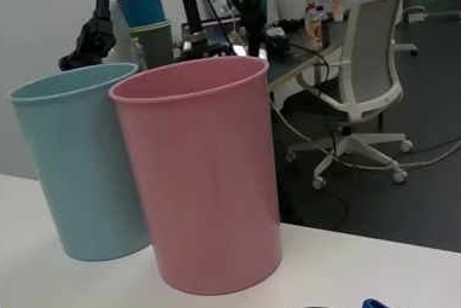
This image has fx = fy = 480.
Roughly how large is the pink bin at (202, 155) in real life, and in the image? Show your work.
Actual size ≈ 26.7 cm
Edges: (186, 62), (222, 292)
Apparent size = √((222 - 186)² + (292 - 62)²) = 233 px
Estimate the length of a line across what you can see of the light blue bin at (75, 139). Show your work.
Actual size ≈ 26.4 cm
Edges: (72, 70), (86, 260)
Apparent size = √((86 - 72)² + (260 - 70)²) = 191 px
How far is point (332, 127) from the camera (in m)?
2.769
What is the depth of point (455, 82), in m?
3.770
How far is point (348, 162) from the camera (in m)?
2.776
